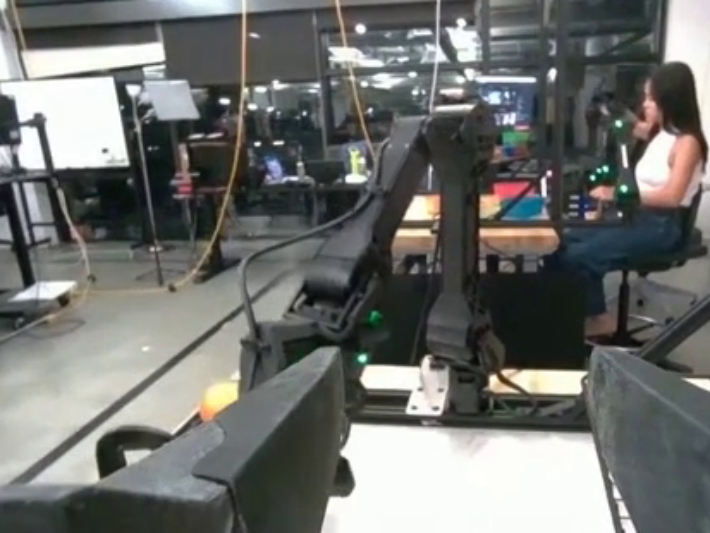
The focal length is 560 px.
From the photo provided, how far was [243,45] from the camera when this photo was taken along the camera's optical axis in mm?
5083

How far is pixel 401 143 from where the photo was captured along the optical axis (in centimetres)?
60.4

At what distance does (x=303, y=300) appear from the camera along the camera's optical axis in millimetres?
563

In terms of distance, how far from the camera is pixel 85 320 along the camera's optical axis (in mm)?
4001

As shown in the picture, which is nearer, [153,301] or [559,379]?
[559,379]

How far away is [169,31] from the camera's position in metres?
5.169

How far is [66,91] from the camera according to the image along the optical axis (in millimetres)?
4582

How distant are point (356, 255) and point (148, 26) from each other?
541.1cm

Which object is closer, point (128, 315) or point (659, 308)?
point (659, 308)

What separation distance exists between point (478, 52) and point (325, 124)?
4.709 feet

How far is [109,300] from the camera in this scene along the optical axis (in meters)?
4.446

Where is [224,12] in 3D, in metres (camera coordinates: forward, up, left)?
(5.078, 2.230, 1.128)

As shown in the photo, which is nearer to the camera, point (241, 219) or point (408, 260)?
point (408, 260)

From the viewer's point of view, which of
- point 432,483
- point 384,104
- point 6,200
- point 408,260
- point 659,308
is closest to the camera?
point 432,483

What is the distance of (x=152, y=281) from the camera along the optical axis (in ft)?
15.538

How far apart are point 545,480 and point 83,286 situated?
4579 mm

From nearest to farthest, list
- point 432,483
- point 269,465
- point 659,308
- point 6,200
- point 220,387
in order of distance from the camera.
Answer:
point 269,465, point 432,483, point 220,387, point 659,308, point 6,200

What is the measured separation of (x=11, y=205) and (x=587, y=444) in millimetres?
4269

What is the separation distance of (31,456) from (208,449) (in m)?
2.747

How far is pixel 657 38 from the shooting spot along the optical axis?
4.443 m

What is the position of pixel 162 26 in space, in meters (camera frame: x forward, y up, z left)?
(5.168, 2.124, 1.683)

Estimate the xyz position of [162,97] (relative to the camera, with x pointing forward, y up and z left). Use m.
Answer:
(4.815, 1.397, 1.569)

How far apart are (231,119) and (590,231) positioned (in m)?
3.704
